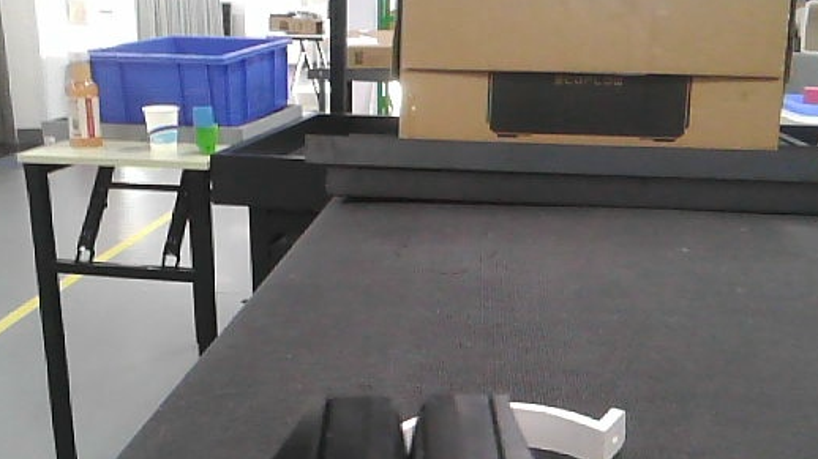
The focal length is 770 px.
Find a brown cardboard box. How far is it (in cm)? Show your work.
Pixel: (592, 27)
Edges: (400, 54), (785, 57)
Apparent size = sqrt((785 - 400)**2 + (57 - 54)**2) = 385 px
Physical size ~ 48.7 cm
Distance from the camera = focal length * physical size / apparent size = 770 * 48.7 / 385 = 97.4 cm
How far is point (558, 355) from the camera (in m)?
0.545
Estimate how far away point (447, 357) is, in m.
0.553
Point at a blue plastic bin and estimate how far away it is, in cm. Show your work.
Pixel: (234, 74)
Edges: (93, 78), (285, 82)
Apparent size = sqrt((285 - 93)**2 + (82 - 78)**2) = 192 px
Physical size ~ 47.3 cm
Distance from the camera = focal length * physical size / apparent size = 770 * 47.3 / 192 = 189.7 cm
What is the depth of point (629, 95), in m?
1.004
